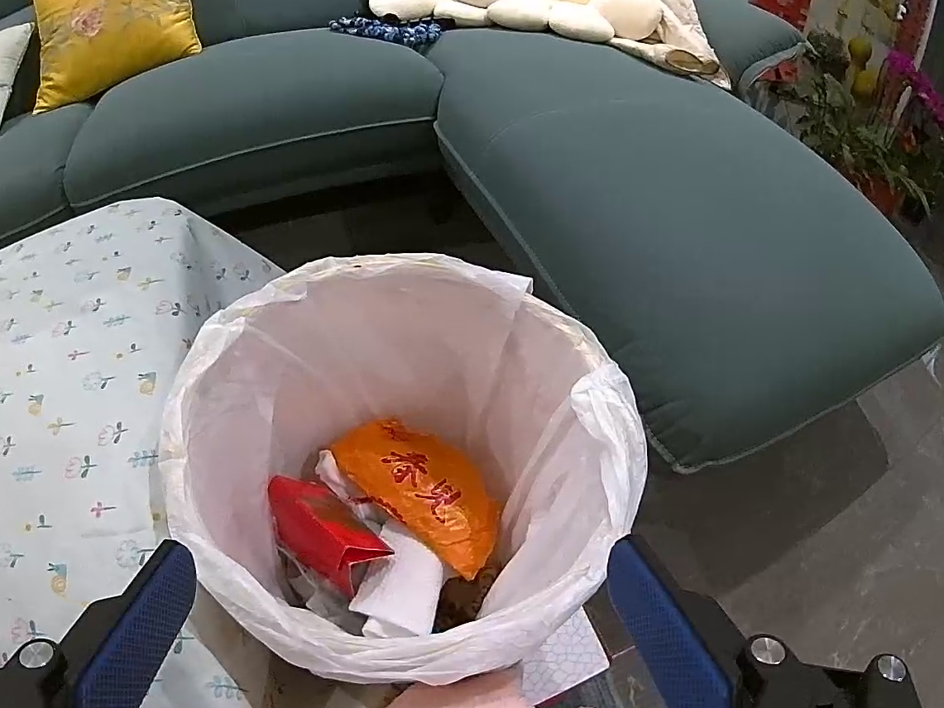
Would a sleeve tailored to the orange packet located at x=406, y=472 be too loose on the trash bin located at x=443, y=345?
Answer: no
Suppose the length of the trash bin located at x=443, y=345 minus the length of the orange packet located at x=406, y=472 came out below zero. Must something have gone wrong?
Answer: yes
